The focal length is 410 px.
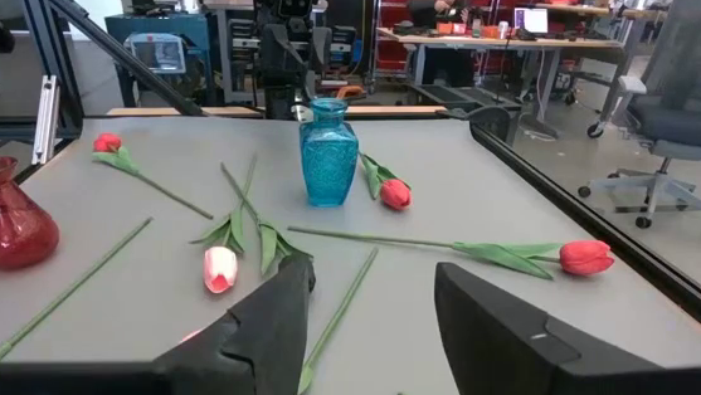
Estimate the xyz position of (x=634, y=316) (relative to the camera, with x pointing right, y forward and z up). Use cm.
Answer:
(25.8, 37.4, -10.8)

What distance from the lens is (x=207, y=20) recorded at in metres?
2.56

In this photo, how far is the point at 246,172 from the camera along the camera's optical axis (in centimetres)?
59.1

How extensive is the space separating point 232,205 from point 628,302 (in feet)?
1.44

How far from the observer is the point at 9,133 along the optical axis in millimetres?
671

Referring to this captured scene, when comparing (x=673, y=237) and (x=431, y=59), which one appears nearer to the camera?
(x=673, y=237)

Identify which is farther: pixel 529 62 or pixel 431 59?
pixel 529 62

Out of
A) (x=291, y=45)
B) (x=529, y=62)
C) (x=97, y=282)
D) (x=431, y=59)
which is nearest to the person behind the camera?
(x=97, y=282)

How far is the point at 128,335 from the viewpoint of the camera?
1.053 feet

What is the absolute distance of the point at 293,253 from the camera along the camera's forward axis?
41.8 centimetres

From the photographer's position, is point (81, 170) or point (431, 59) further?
point (431, 59)

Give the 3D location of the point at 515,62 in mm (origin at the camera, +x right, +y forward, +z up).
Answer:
(1818, 4592, 1494)

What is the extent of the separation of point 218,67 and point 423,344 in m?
2.88

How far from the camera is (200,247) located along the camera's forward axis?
430mm

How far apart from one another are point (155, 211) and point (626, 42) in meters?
3.82

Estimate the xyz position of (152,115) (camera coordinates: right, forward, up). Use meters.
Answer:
(-0.392, 0.794, 0.163)

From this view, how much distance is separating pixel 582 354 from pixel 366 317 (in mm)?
303

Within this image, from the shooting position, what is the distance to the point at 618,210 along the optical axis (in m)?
2.37

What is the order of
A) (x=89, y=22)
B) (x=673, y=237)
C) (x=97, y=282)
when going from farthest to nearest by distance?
(x=673, y=237)
(x=89, y=22)
(x=97, y=282)

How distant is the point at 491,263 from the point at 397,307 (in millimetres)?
128

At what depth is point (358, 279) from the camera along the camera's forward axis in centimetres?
39.6

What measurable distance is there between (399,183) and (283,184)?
0.525 ft

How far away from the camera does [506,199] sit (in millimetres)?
564
